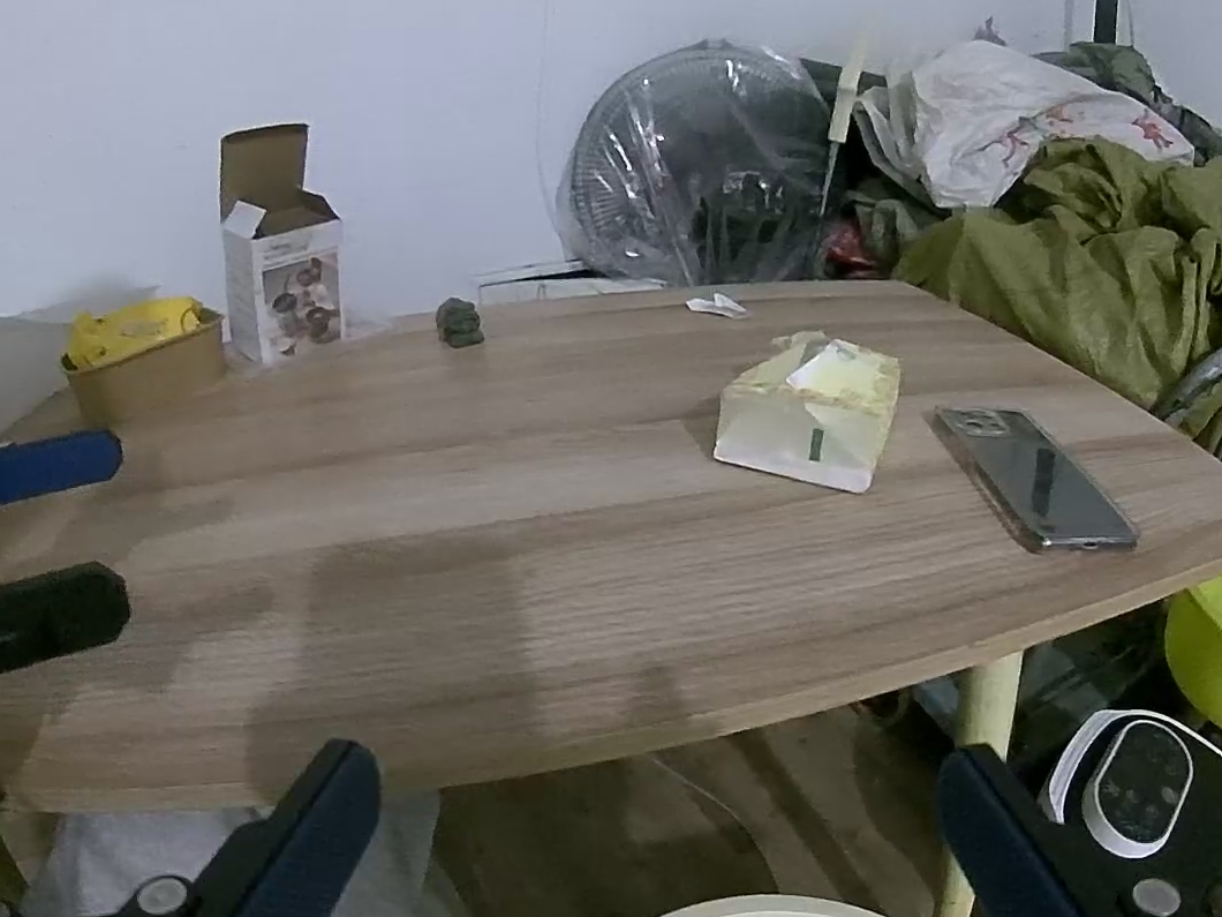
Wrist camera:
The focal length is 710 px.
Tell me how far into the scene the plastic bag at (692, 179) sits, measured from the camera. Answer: ~836 millimeters.
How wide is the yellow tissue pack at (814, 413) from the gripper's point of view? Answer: ~91 millimeters.
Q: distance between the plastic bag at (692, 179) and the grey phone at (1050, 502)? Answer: ~682 millimeters.
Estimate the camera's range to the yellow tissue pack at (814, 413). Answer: ~364 millimeters.
